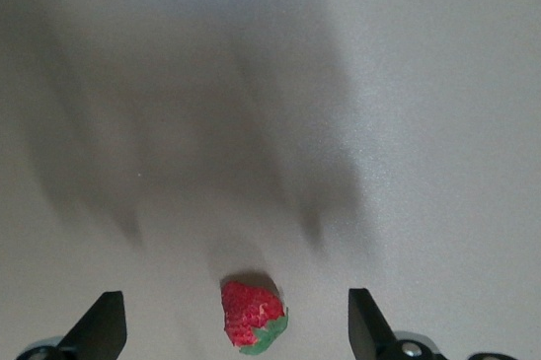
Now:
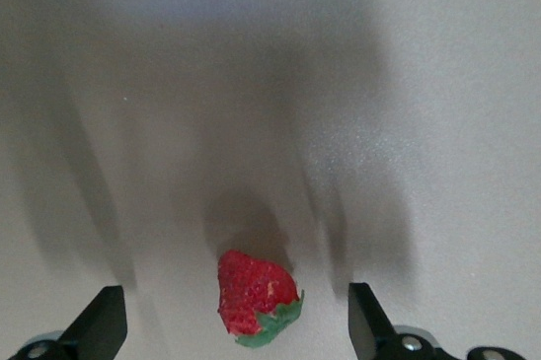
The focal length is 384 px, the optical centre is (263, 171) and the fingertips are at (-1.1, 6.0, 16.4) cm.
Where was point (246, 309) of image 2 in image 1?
[245, 326]
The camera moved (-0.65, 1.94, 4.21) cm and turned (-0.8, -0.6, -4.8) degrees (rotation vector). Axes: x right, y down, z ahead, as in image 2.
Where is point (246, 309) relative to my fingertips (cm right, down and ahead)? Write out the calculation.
Same point in image 1: (245, 326)
Lens distortion: small
With the camera's turn undone = (245, 326) rotated by (0.8, 0.6, 4.8) degrees = (237, 318)
Shift in x = 237 − 246 = -9 px, too small to triangulate
Depth ≈ 12.9 cm
Right of the camera = (x − centre x) × depth ÷ focal length = (246 − 263) × 12.9 ÷ 384 = -0.6 cm
Down from the camera = (y − centre y) × depth ÷ focal length = (309 − 171) × 12.9 ÷ 384 = 4.6 cm
From the fingertips = (right, down, depth) − fingertips = (-0.6, 4.6, 12.9) − (-1.1, 6.0, 16.4) = (0.5, -1.4, -3.5) cm
Between the fingers? maybe
